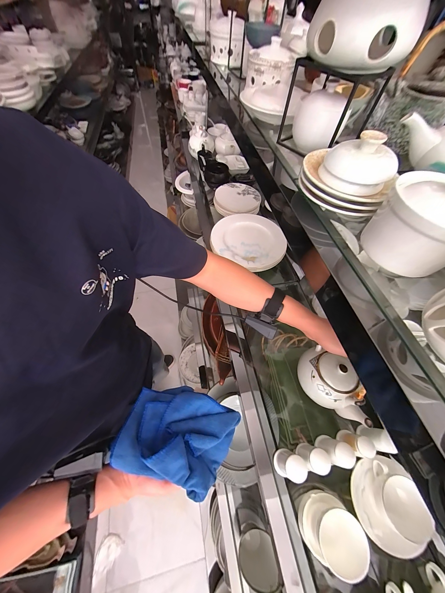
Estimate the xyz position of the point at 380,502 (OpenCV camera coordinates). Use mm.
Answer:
(305, 397, 384)

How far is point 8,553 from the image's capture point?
10.08 inches

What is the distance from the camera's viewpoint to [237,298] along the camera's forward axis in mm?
393

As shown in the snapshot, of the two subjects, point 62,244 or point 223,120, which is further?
point 223,120

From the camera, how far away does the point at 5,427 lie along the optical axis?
188 millimetres

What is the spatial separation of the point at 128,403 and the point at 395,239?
0.541 metres

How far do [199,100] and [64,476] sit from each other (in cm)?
221.3

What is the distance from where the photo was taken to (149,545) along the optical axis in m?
0.991

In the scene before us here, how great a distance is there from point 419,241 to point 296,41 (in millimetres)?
905

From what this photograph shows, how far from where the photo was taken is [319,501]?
1.255ft

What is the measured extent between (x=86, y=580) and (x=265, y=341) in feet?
4.412

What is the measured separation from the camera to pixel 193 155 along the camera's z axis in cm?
107.5

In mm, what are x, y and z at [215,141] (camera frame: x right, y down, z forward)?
(-40, -856, 1096)

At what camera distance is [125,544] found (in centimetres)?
98.4

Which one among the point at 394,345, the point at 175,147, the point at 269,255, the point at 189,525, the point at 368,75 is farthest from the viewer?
the point at 175,147

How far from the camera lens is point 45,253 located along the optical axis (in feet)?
0.578

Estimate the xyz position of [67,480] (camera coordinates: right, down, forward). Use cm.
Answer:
(-24.9, 29.6, 32.0)

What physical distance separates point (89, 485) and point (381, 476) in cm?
54.0

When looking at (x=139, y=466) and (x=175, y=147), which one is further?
(x=175, y=147)

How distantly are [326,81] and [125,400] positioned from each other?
27.22 inches

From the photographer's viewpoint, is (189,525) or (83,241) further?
(189,525)

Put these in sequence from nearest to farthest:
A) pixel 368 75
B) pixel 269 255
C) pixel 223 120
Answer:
1. pixel 368 75
2. pixel 269 255
3. pixel 223 120

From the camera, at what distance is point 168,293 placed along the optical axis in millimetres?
1785
